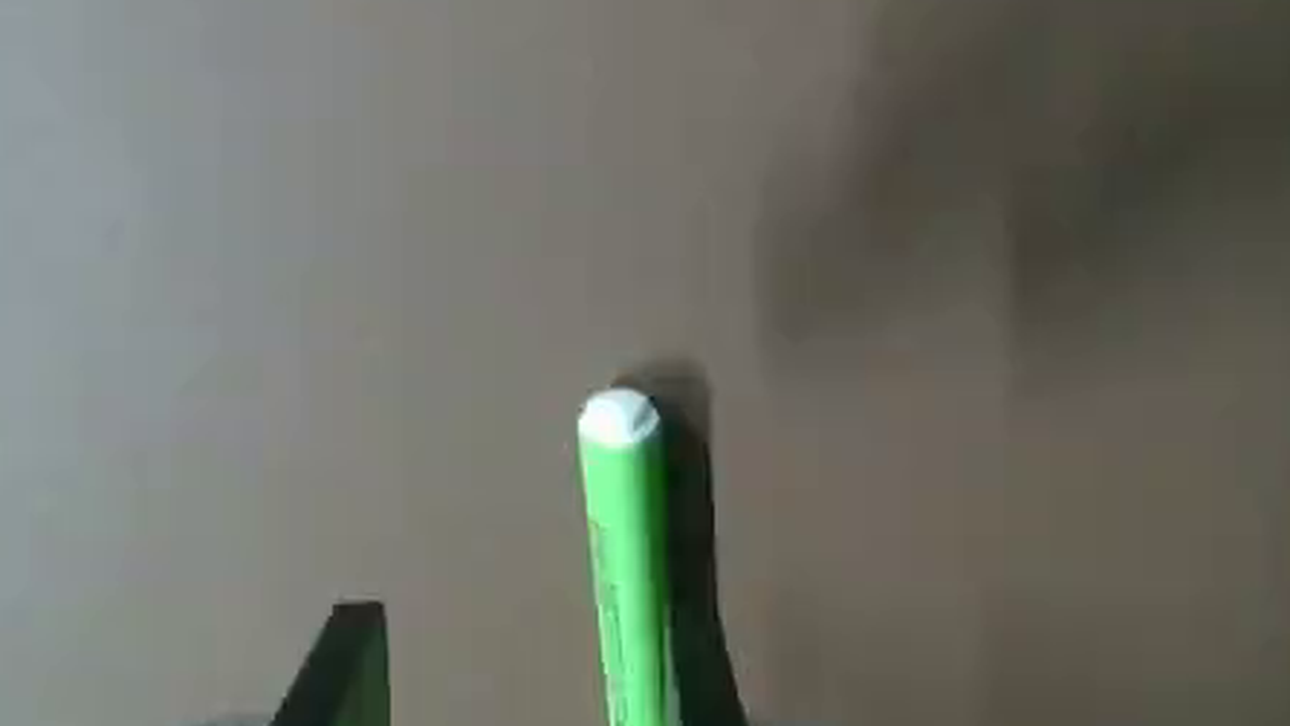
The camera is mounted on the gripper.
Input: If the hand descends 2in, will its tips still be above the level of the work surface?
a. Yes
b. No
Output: a
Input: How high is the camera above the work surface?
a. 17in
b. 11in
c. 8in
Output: c
